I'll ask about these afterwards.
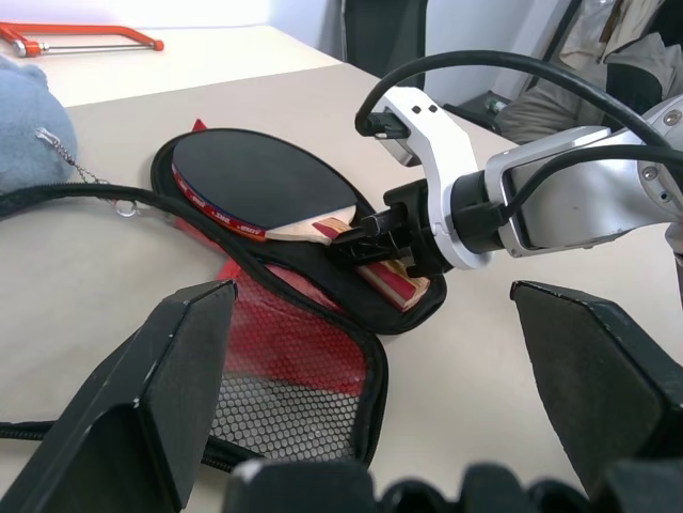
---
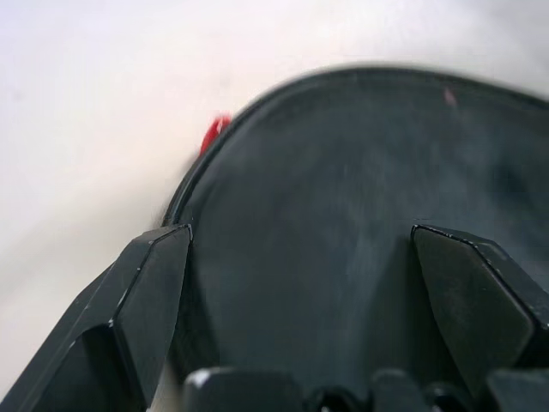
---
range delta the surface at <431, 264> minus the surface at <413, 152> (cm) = -4
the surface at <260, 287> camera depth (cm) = 10
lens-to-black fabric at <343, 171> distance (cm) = 12
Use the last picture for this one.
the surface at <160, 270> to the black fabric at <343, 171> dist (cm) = 7
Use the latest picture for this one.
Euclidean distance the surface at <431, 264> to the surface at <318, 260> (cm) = 3
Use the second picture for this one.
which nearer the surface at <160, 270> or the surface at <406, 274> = surface at <160, 270>
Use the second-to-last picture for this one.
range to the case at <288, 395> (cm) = 23
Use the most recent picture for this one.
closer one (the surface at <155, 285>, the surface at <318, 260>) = surface at <155, 285>
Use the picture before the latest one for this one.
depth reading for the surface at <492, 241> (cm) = 23
